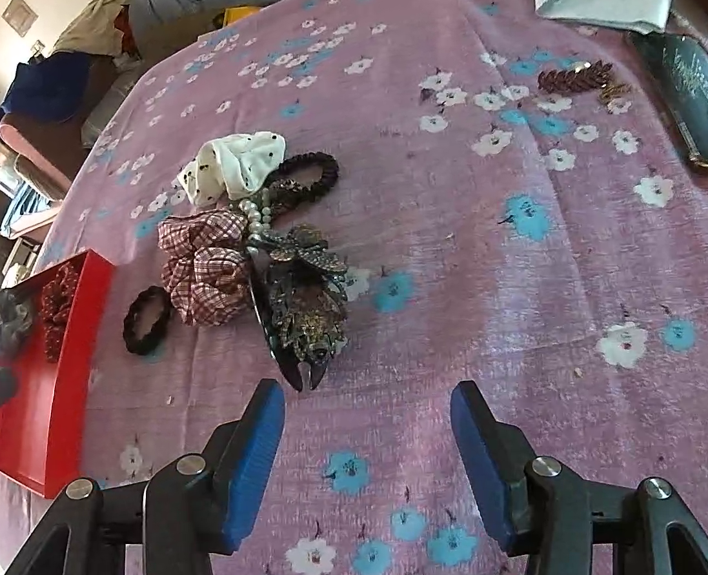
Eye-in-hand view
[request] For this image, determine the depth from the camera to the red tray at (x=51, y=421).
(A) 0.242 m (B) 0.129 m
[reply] A
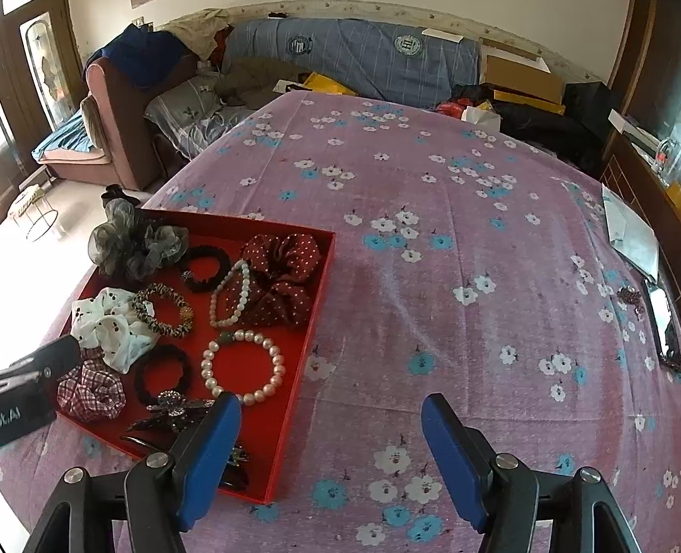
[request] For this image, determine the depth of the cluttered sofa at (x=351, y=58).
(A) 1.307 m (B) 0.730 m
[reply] A
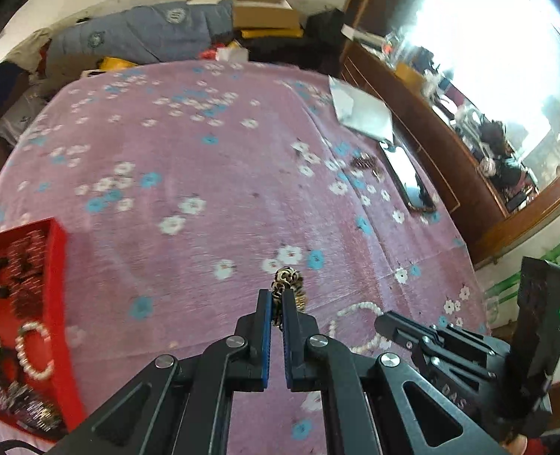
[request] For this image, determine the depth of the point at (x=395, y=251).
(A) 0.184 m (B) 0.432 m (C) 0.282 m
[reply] C
